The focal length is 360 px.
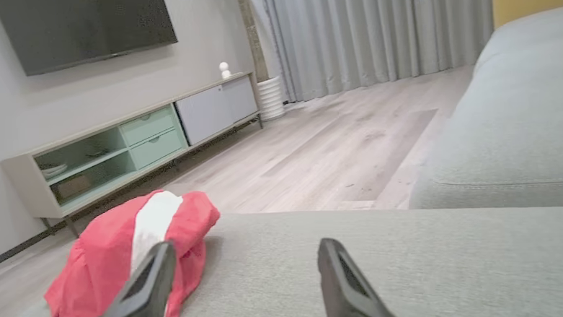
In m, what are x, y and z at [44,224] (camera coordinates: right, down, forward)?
(-1.392, 0.374, 1.916)

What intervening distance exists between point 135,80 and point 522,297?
2686mm

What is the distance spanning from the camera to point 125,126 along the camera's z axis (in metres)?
2.089

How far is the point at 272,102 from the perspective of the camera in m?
3.404

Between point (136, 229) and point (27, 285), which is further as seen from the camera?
point (27, 285)

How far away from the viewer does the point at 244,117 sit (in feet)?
9.832

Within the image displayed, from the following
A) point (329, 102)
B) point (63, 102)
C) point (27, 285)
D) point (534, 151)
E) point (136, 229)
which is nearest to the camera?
point (136, 229)

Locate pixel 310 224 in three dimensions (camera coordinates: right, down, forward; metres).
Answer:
(0.035, 0.081, 0.435)

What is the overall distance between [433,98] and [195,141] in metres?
1.596

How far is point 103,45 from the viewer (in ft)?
7.477

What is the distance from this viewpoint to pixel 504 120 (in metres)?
0.654

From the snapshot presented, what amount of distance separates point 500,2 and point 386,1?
1185 millimetres

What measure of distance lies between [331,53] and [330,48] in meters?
0.043

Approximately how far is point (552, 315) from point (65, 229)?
2.307 meters

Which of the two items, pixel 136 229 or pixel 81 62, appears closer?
pixel 136 229

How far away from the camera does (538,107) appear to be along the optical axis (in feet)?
2.152

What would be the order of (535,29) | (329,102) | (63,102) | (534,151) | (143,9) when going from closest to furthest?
(534,151)
(535,29)
(63,102)
(143,9)
(329,102)

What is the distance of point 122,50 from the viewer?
7.892 feet

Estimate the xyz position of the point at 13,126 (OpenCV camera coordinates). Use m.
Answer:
(-1.475, -0.192, 1.856)

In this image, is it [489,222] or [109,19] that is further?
[109,19]

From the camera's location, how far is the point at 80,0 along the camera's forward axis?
86.01 inches

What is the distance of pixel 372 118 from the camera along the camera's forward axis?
2.460 metres

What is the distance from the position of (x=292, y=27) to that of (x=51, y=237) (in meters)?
2.998
